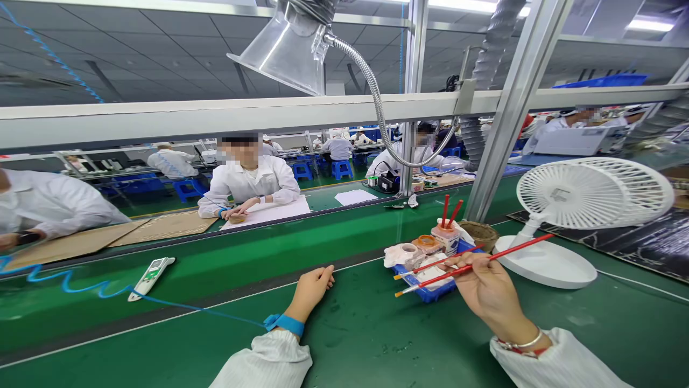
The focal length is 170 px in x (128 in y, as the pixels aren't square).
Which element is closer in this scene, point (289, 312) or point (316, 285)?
point (289, 312)

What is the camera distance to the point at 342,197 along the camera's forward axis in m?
0.92

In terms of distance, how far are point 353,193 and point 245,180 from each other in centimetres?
63.0

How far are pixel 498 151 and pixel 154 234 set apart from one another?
51.08 inches

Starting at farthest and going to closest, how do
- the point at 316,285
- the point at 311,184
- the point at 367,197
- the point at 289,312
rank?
the point at 311,184
the point at 367,197
the point at 316,285
the point at 289,312

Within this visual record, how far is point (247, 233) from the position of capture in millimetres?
668

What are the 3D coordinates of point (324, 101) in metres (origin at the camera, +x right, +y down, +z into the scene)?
(-0.032, -0.194, 0.268)

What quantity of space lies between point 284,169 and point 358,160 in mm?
5217

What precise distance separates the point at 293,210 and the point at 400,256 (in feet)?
1.94

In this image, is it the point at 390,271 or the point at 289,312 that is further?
the point at 390,271

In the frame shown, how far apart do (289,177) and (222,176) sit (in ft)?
1.17

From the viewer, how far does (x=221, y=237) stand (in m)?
0.63

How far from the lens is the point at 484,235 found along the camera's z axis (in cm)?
48.9

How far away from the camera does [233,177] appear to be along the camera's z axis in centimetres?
93.7

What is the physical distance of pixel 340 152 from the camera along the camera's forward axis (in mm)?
3857

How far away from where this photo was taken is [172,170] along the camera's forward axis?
3.32 meters

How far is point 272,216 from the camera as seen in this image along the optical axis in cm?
78.3

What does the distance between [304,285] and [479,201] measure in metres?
0.56

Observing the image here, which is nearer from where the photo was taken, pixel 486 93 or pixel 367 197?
pixel 486 93

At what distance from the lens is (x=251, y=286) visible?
0.41 m

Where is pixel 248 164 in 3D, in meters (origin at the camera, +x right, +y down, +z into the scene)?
(-0.539, -0.208, 0.929)

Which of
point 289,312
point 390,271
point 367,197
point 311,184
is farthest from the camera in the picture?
point 311,184

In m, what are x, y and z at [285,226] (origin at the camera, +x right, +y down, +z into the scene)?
(-0.253, 0.186, 0.711)
